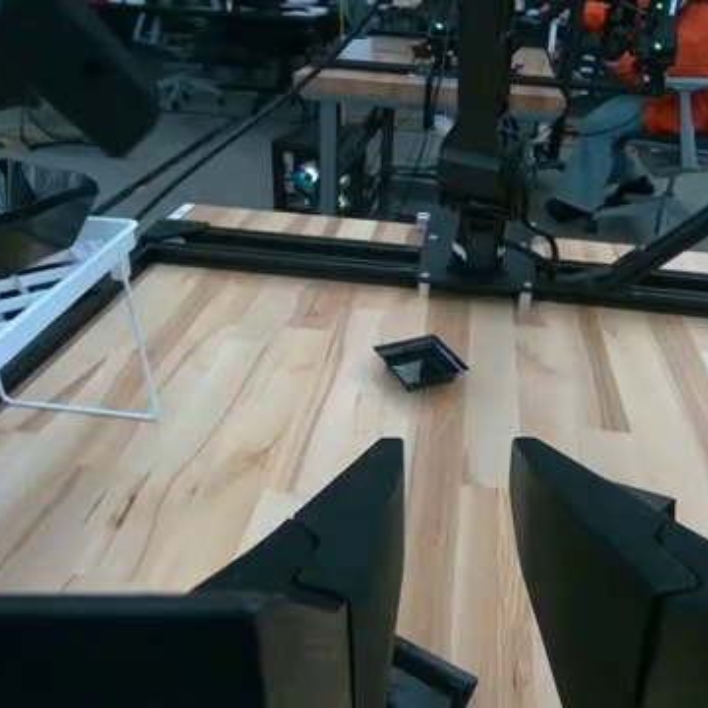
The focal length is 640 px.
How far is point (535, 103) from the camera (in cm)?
170.9
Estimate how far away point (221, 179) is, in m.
3.24
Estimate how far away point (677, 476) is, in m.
0.46
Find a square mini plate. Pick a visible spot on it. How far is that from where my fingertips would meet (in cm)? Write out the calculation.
Where the fingertips would meet: at (462, 472), depth ≈ 11.0 cm
Square mini plate: at (423, 362), depth ≈ 55.4 cm
Ahead = object depth - fingertip depth = 55.4 - 11.0 = 44.4 cm
Right of the fingertips ≈ 0.8 cm
Down from the fingertips ≈ -1.7 cm
Distance = √(ahead² + right² + down²) = √(44.4² + 0.8² + (-1.7)²) = 44.4 cm
